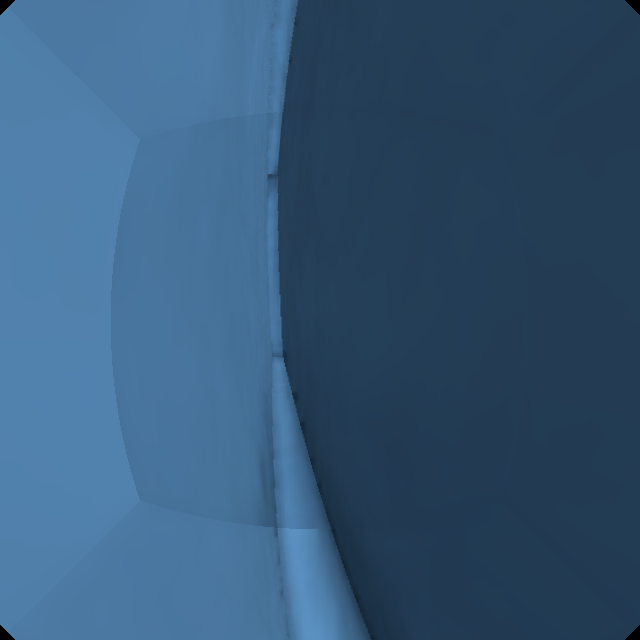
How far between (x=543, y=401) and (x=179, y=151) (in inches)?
7.86

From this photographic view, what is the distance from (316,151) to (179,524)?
0.663m

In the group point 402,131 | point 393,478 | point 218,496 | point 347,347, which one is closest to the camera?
point 218,496

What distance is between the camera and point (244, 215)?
16.70 inches

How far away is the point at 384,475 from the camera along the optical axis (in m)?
0.250

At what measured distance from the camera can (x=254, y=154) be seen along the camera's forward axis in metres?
0.605

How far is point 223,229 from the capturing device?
23.3 cm

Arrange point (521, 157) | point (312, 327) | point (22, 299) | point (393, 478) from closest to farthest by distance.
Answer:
point (22, 299) → point (521, 157) → point (393, 478) → point (312, 327)

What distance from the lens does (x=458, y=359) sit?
0.142 metres

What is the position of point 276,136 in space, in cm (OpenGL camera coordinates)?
(-51.2, 216.0, -259.5)

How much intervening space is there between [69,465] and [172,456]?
0.061 meters

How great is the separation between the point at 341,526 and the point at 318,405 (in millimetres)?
323

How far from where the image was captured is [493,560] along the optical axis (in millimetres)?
83

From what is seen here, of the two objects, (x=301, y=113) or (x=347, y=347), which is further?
(x=301, y=113)

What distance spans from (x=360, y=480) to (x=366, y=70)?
1.763 feet

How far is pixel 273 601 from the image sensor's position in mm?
220

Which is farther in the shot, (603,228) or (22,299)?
(603,228)

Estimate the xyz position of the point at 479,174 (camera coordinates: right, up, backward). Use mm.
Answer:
(83, 76, -107)

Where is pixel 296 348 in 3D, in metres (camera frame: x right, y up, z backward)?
(-0.114, -0.138, -1.286)

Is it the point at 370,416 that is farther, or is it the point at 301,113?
the point at 301,113

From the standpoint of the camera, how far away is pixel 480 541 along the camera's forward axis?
0.098 meters

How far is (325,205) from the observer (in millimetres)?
478

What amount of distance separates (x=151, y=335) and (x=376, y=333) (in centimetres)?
22.4
